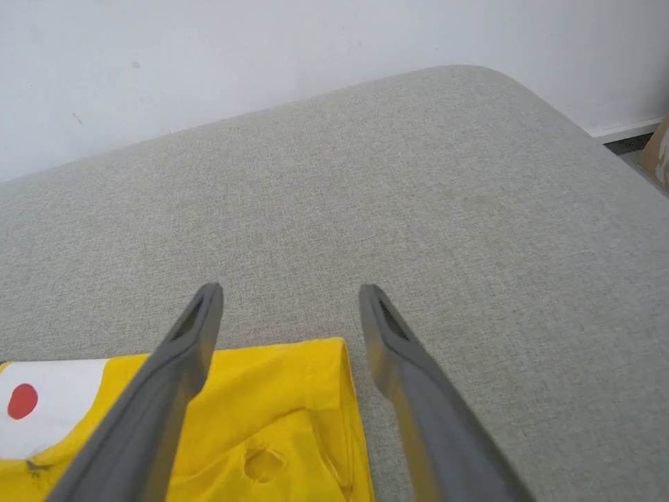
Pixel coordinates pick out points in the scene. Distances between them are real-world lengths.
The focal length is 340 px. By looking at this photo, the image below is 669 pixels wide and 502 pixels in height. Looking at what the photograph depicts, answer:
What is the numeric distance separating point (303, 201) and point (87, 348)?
0.19 meters

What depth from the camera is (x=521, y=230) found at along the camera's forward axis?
0.804 feet

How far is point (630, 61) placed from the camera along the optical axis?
622mm

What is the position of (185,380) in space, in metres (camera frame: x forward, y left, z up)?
(0.076, 0.035, -0.030)

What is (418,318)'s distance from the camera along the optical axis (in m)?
0.21

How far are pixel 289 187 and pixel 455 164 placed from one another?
0.449 feet

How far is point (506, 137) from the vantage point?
31.3 centimetres

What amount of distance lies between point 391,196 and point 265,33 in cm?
34.7

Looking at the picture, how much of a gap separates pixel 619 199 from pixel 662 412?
150 mm

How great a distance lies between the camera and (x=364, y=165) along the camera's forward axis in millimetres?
299

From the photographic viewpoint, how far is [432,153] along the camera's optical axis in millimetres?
302

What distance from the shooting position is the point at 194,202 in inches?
11.26

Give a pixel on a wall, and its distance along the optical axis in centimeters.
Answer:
(126, 69), 44.5 centimeters

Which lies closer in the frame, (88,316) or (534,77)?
(88,316)

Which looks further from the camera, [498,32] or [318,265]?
[498,32]

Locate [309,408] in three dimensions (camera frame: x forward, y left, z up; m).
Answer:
(0.169, 0.013, -0.078)

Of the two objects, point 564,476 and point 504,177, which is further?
point 504,177

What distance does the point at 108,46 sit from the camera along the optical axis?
419mm
